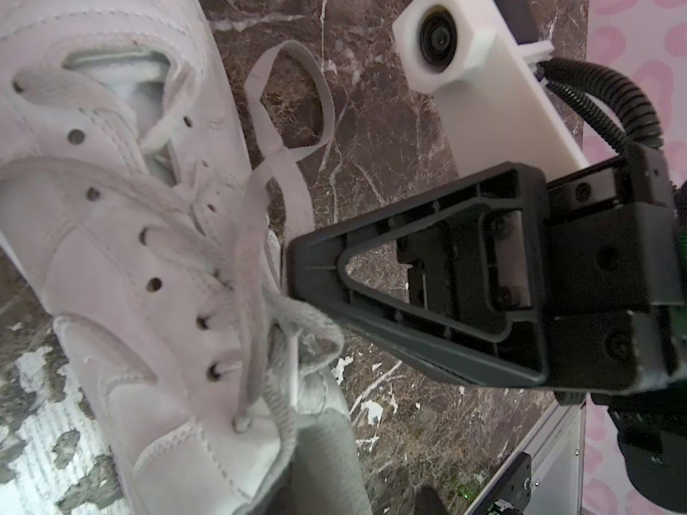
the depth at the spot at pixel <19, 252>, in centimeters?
~12.5 cm

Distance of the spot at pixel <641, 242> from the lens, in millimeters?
~116 mm

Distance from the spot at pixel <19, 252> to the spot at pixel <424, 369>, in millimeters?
~127 mm

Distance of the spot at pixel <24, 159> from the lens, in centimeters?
~11.0 cm

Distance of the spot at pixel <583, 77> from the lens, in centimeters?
~16.1 cm

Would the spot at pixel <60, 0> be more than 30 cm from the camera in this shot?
nope

